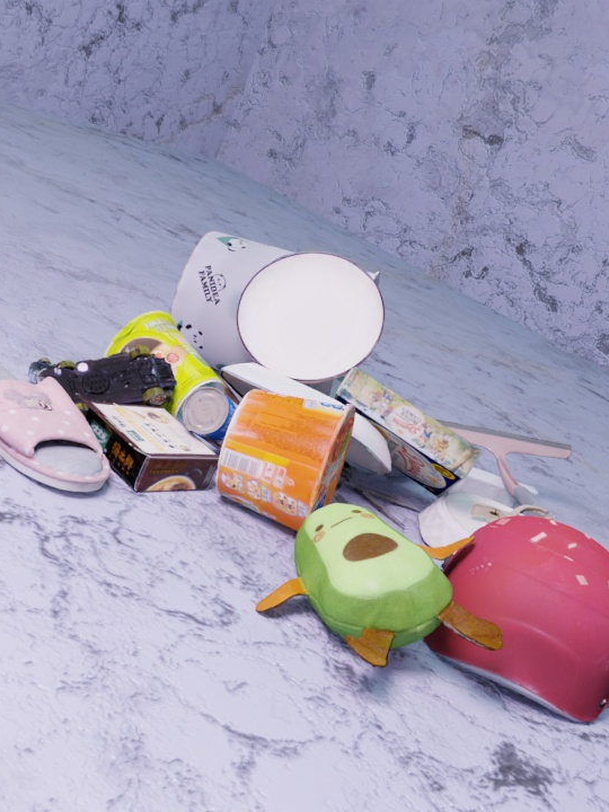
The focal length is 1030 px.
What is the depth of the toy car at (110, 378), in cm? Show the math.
Endpoints: (32, 378), (173, 372)
Actual size ≈ 15.7 cm
Size in pixels = √((173 − 32)² + (378 − 372)²) = 141 px
Distance = focal length × actual size / size in pixels = 1030 × 15.7 / 141 = 114.7 cm
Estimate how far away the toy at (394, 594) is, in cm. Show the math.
Endpoints: (287, 580), (502, 644)
Actual size ≈ 20.7 cm
Size in pixels = √((502 − 287)² + (644 − 580)²) = 224 px
Distance = focal length × actual size / size in pixels = 1030 × 20.7 / 224 = 95.2 cm
